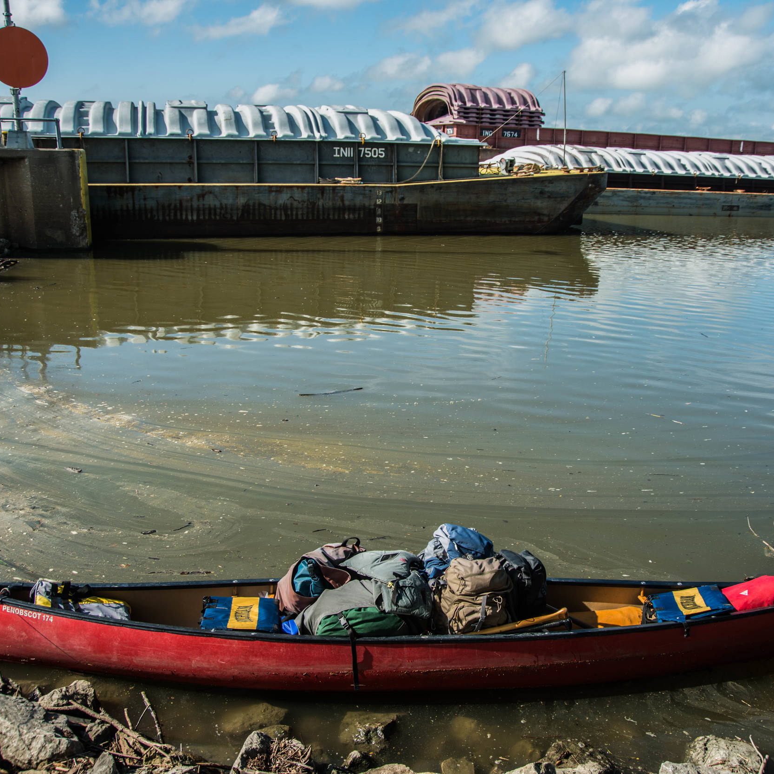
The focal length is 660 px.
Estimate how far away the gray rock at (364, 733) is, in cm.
372.9
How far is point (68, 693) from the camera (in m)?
3.691
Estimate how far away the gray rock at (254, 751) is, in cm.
336.1
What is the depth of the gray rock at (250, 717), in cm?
378.7
